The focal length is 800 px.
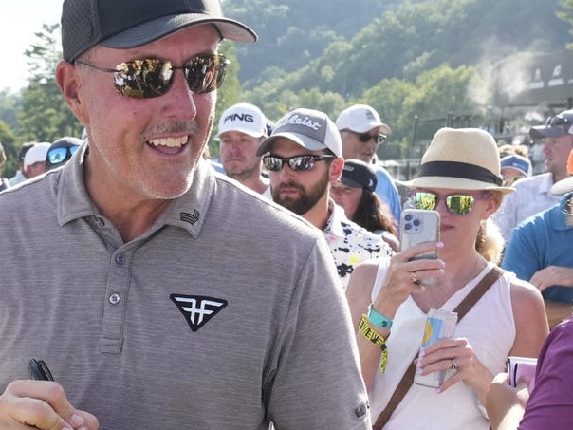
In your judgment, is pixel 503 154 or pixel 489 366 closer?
pixel 489 366

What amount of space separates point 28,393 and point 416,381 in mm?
1836

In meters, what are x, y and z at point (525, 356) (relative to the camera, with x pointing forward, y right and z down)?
(3.14, 0.95, 0.56)

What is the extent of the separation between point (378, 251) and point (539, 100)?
93.7ft

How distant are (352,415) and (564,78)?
97.6 ft

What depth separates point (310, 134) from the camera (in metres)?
4.34

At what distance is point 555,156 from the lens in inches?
254

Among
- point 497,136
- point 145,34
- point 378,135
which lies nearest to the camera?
point 145,34

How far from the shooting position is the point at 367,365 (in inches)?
119

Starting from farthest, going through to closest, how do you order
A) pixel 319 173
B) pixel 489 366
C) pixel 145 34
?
pixel 319 173
pixel 489 366
pixel 145 34

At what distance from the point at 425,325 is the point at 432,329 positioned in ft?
0.32

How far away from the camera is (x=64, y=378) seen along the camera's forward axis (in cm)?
175

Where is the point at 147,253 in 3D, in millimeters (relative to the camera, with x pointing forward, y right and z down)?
(1814, -314, 88)

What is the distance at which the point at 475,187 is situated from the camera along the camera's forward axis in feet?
11.1

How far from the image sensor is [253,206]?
191cm

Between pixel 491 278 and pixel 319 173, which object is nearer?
pixel 491 278

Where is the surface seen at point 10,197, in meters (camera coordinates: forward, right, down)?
(1.97, -0.67, -0.04)

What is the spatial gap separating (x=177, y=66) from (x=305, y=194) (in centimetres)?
254

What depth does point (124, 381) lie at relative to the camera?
1.73m

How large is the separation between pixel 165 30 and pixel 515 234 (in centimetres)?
341

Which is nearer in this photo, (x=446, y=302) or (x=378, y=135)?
(x=446, y=302)

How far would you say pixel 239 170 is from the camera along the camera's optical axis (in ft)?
19.6

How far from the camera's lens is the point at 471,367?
9.42 ft
